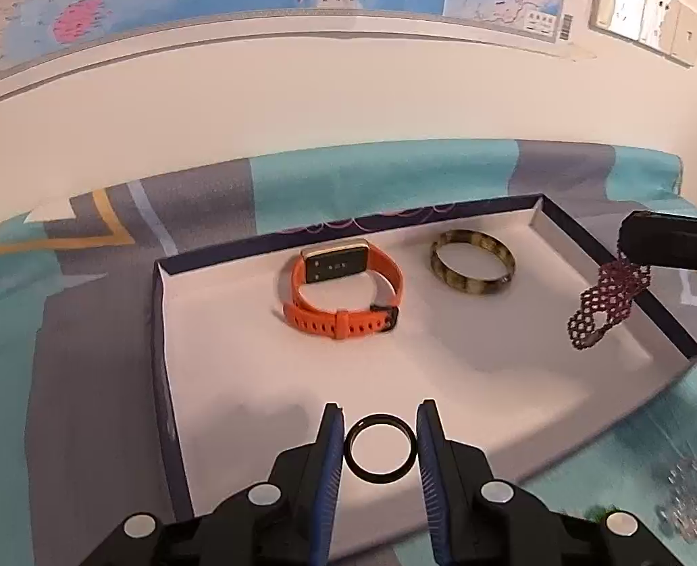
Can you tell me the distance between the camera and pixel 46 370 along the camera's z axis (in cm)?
19.8

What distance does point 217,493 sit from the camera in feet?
0.521

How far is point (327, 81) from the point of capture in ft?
0.964

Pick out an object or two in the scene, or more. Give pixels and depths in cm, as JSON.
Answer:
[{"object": "shallow navy white-lined box tray", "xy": [159, 347], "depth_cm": 19.0}]

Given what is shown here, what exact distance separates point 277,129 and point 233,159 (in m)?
0.041

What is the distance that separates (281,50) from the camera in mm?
267

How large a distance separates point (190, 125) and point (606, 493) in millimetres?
352

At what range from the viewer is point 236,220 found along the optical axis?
314mm

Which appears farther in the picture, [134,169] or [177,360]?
[134,169]

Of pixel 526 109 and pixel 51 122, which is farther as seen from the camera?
pixel 526 109

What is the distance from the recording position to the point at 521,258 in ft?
0.966

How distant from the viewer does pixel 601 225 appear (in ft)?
1.113

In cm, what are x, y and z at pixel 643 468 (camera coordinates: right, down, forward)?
(15.8, 9.9, 16.6)

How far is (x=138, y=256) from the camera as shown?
0.299 m

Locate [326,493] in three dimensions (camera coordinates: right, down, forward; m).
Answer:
(-0.005, 0.046, 0.082)

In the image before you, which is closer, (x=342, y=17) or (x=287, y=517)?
(x=287, y=517)

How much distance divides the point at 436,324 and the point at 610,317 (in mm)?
108

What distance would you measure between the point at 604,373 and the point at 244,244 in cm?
23.6
